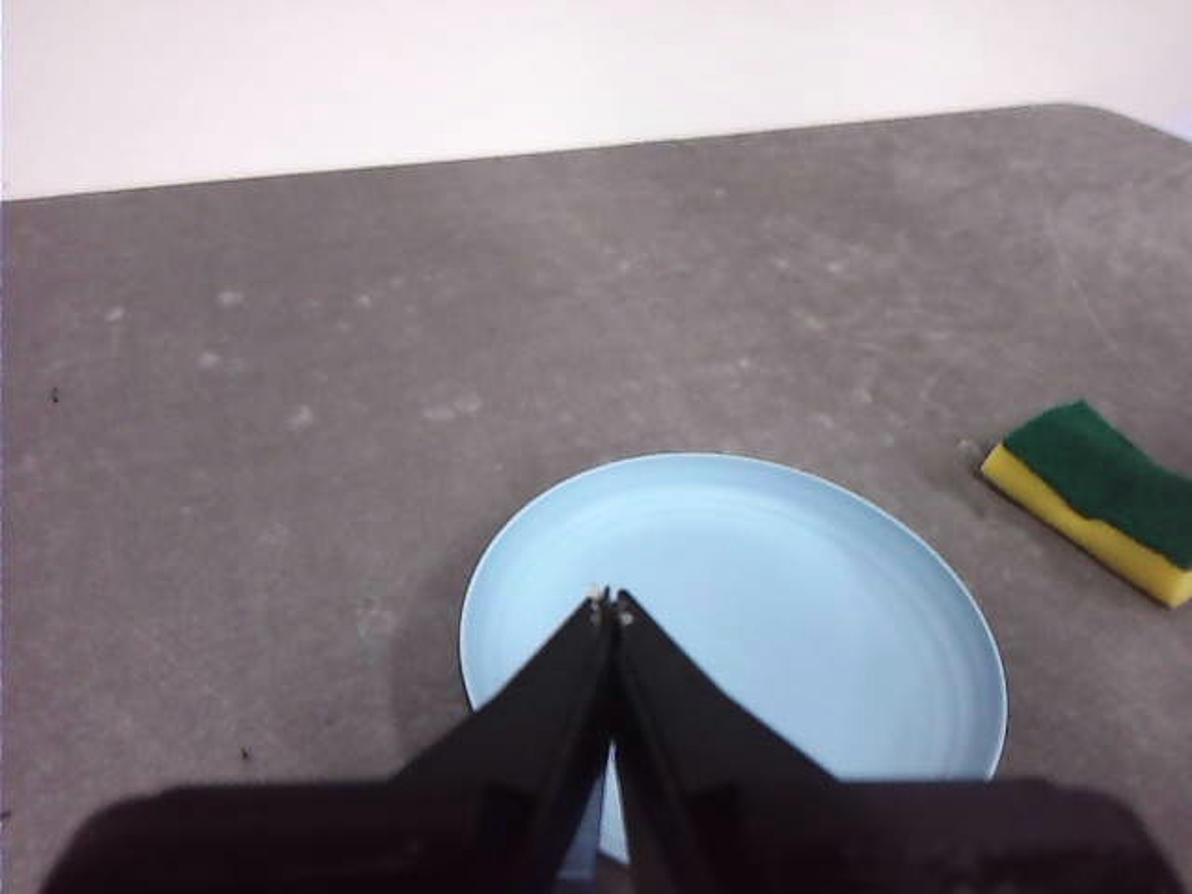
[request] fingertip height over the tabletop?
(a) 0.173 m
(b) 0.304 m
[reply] a
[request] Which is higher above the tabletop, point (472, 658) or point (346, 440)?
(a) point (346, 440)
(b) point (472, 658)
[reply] b
